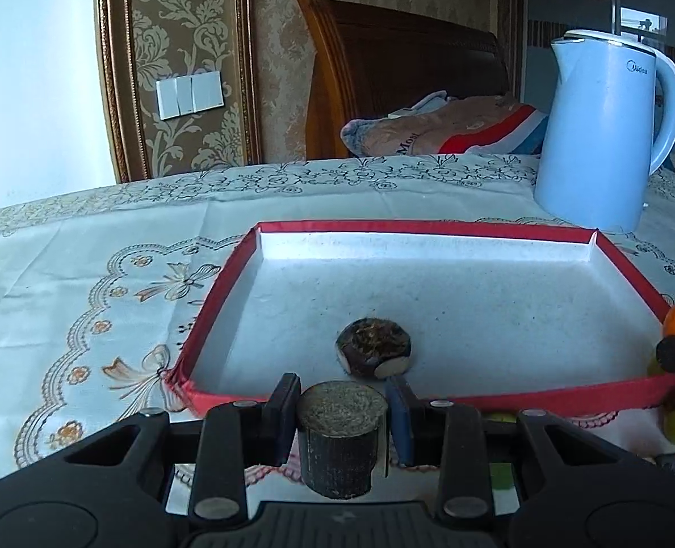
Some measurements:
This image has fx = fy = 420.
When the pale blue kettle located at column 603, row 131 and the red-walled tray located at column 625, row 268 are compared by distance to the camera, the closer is the red-walled tray.
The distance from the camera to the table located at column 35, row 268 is 0.376 metres.
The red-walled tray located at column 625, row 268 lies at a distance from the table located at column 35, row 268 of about 0.576 metres.
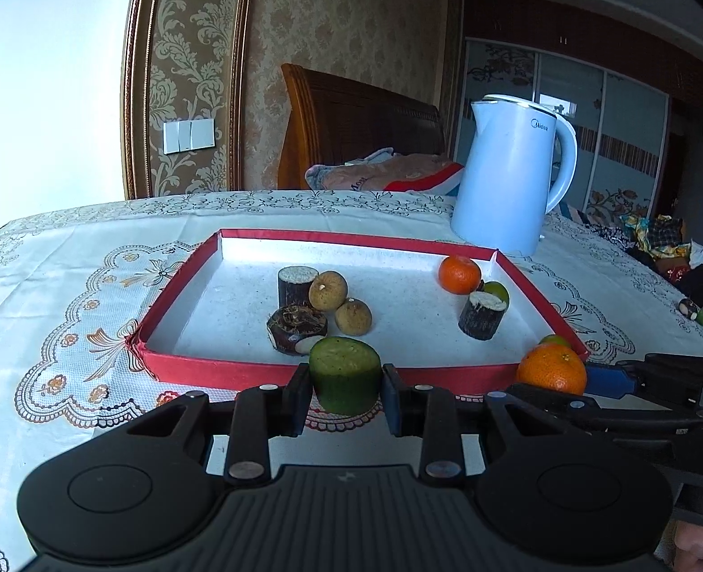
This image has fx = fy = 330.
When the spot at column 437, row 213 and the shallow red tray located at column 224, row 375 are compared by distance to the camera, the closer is the shallow red tray located at column 224, row 375.
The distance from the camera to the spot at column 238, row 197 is 0.567 metres.
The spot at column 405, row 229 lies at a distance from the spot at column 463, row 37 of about 3.759 metres.
